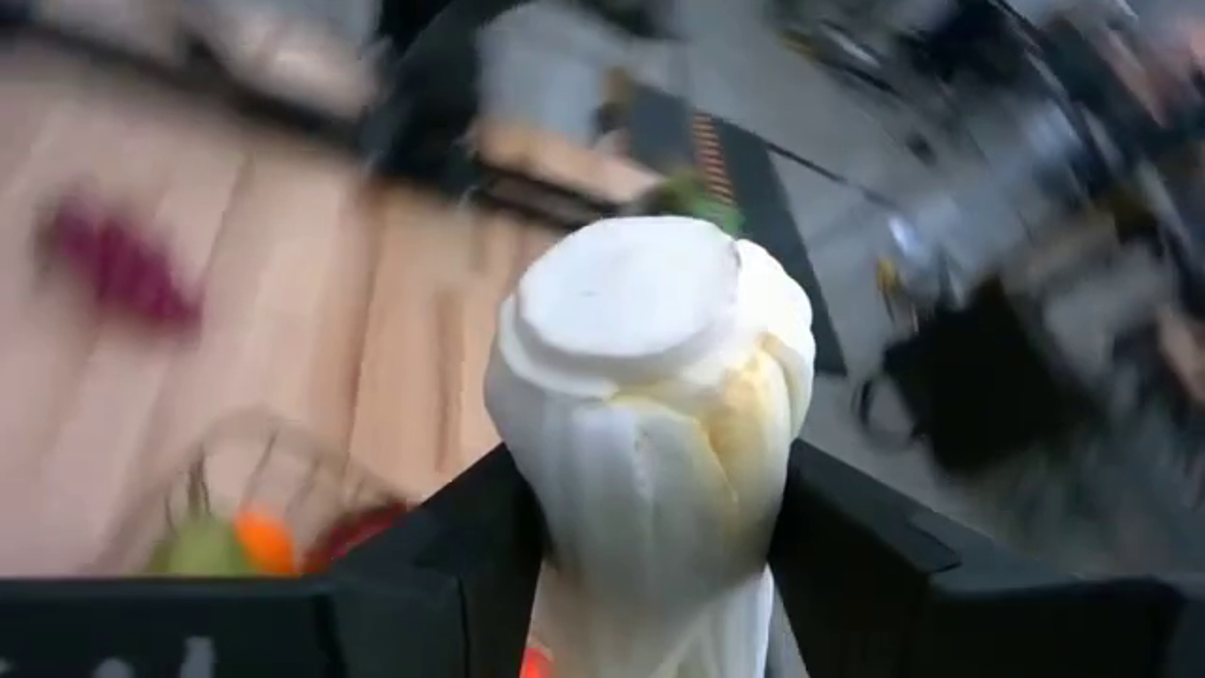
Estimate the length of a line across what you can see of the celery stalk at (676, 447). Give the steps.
Physical size ≈ 3.8 cm
Edge pixels: (507, 447), (789, 447)
Apparent size = 789 - 507 = 282 px
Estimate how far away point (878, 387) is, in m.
2.449
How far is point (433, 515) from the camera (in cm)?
6.9
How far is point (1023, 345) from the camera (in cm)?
213.4
